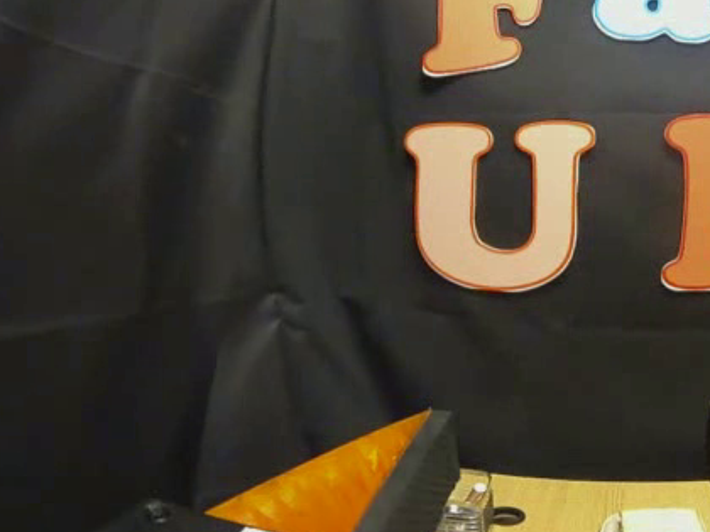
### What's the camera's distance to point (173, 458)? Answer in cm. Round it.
75

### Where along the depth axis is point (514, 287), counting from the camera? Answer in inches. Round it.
33

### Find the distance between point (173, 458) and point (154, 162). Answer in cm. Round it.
48

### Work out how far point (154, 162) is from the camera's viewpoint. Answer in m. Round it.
0.75

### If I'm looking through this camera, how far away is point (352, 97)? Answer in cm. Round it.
97

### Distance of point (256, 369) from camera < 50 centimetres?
no

